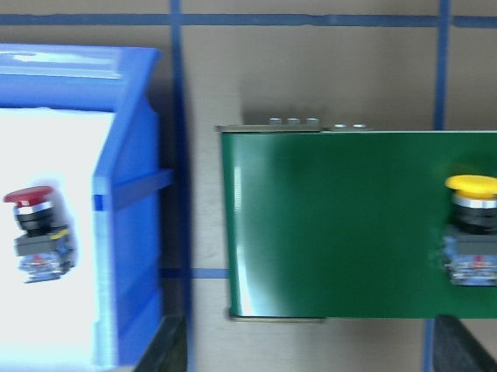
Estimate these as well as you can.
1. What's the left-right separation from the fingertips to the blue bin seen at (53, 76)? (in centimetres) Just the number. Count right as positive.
-19.0
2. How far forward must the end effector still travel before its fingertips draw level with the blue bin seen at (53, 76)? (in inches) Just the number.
6.5
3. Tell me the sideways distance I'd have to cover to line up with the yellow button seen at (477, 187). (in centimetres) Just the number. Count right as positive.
+12.8
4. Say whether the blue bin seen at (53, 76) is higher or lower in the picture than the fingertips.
higher
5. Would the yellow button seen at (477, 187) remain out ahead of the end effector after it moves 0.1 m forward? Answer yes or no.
yes
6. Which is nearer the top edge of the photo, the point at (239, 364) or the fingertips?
the fingertips
